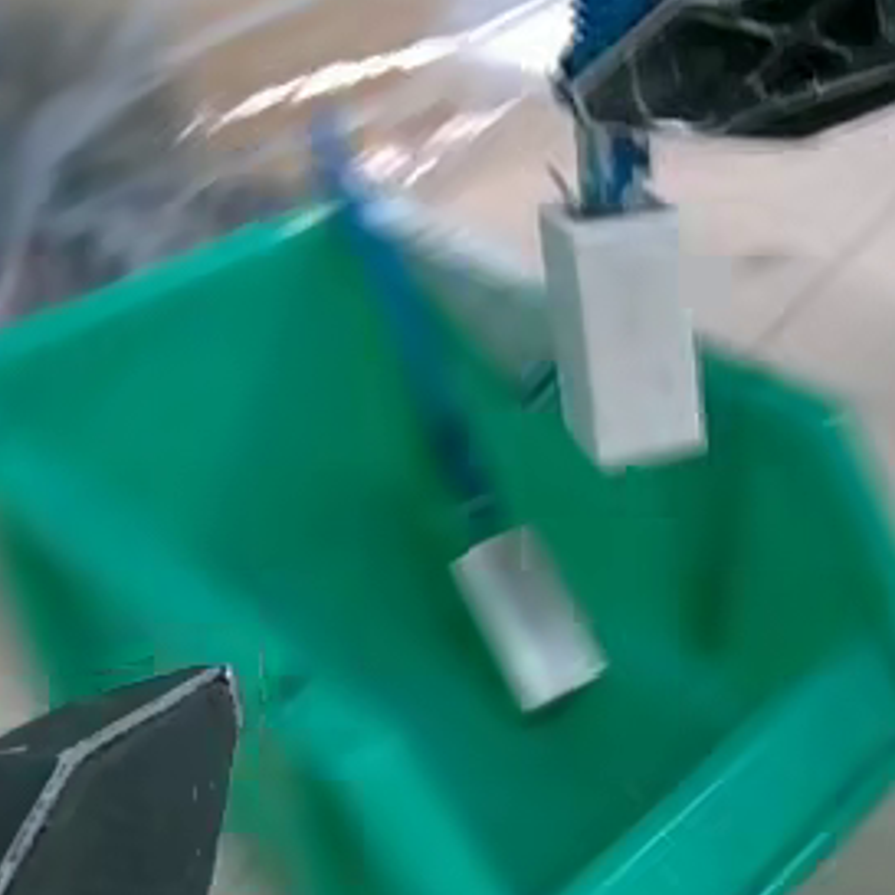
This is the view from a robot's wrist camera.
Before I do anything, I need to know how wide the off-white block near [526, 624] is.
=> 1.9 cm
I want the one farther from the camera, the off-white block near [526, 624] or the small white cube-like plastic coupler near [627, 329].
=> the off-white block
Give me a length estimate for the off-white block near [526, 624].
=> 3.8 cm
